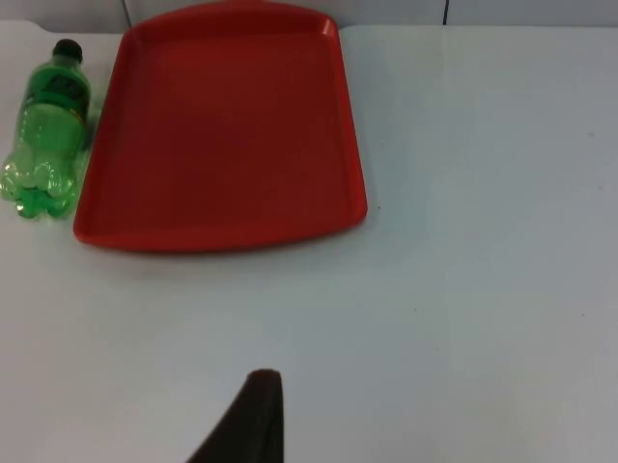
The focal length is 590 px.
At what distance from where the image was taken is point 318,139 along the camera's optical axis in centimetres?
58.8

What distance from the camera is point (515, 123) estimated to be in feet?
1.957

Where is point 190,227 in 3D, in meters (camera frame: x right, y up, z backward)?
(-0.103, 0.019, -0.517)

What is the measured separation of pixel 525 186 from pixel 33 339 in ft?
1.425

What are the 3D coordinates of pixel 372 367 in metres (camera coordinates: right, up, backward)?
(0.046, -0.086, -0.426)

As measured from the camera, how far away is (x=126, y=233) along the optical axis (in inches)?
19.98

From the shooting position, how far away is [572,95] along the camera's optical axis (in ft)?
2.045

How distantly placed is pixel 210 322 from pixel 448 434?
192mm

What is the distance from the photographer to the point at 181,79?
0.662 metres

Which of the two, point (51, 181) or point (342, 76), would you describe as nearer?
point (51, 181)

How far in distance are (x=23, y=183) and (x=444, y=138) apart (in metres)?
0.390

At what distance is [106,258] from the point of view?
0.502 meters

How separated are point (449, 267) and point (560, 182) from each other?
0.149 metres

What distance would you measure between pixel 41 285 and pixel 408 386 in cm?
30.5

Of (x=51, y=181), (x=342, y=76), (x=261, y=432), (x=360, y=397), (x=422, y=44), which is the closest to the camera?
(x=261, y=432)

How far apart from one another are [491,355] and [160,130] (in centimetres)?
38.8

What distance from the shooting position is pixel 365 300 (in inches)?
18.26

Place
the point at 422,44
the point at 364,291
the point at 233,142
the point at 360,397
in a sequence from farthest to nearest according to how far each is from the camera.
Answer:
the point at 422,44 → the point at 233,142 → the point at 364,291 → the point at 360,397

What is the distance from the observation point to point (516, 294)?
462 mm

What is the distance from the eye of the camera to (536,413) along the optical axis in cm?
40.0

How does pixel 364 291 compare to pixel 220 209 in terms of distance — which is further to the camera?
pixel 220 209

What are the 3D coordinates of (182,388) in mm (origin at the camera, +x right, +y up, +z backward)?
(-89, -100, -421)
